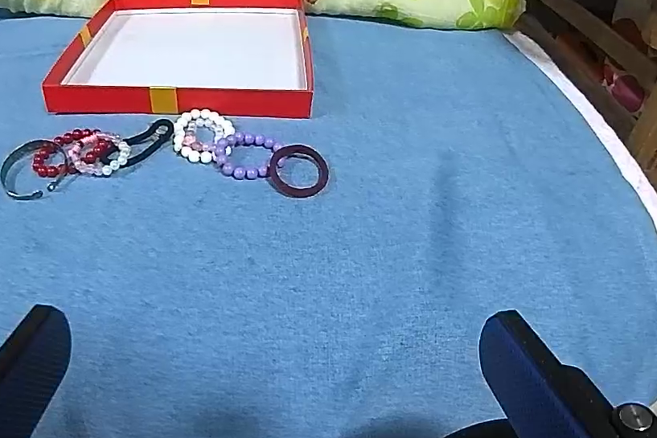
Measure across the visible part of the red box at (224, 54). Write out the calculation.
True size ≈ 28.6 cm
Endpoints: (63, 51), (312, 56)
Apparent size = √((312 − 63)² + (56 − 51)²) = 249 px
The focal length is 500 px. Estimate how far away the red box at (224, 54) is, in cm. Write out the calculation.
Depth = focal length × true size ÷ apparent size = 500 × 28.6 ÷ 249 = 57.4 cm
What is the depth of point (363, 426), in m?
0.290
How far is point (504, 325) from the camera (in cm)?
9.9
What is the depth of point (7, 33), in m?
0.628
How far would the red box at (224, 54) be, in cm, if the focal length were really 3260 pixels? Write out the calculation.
Depth = focal length × true size ÷ apparent size = 3260 × 28.6 ÷ 249 = 374.4 cm
